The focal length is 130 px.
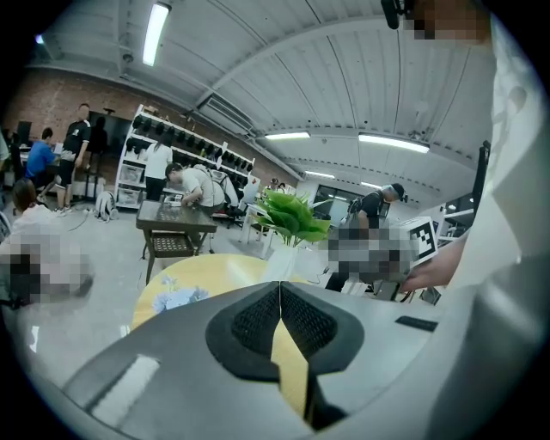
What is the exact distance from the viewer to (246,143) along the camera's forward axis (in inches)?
149.15

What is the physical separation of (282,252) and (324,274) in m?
2.422

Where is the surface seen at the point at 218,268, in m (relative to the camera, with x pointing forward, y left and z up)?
(0.443, 0.216, -0.187)

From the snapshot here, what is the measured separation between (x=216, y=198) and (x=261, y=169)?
134.09 inches

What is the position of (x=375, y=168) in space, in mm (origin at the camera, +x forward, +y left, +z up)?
(3170, -2934, 1472)

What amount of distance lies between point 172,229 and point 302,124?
10.449ft

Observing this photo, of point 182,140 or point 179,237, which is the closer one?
point 179,237

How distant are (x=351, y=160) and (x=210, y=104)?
3.916 m

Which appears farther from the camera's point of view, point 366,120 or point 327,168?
point 327,168

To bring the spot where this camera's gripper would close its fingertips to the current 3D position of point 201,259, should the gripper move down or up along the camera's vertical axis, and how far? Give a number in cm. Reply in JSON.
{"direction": "down", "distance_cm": 10.8}

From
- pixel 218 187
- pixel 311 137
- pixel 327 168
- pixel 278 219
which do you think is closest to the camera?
pixel 278 219

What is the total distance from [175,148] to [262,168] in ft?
9.887

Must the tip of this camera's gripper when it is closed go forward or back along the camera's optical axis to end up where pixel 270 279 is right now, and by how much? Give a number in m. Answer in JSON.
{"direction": "forward", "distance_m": 0.166}

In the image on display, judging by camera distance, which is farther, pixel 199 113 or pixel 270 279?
pixel 199 113

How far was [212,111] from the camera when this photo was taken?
2.359 meters

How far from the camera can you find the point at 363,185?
13.532ft

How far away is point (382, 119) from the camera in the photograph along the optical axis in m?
1.479

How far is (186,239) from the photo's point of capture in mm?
1240

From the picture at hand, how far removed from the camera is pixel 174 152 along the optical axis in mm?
2030

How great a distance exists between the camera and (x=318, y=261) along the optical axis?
9.507ft

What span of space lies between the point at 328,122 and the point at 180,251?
3.213m

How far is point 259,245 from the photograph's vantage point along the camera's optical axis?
2.713 m

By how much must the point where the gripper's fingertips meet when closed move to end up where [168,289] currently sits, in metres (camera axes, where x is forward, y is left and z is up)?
(0.095, 0.236, -0.095)

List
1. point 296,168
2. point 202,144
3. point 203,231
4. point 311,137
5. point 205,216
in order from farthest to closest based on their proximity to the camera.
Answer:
point 296,168 → point 311,137 → point 202,144 → point 205,216 → point 203,231

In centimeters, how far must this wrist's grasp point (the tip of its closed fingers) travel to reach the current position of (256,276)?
42.3

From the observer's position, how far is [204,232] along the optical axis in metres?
0.990

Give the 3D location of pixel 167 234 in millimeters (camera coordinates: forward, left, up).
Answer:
(1157, 1183, -170)
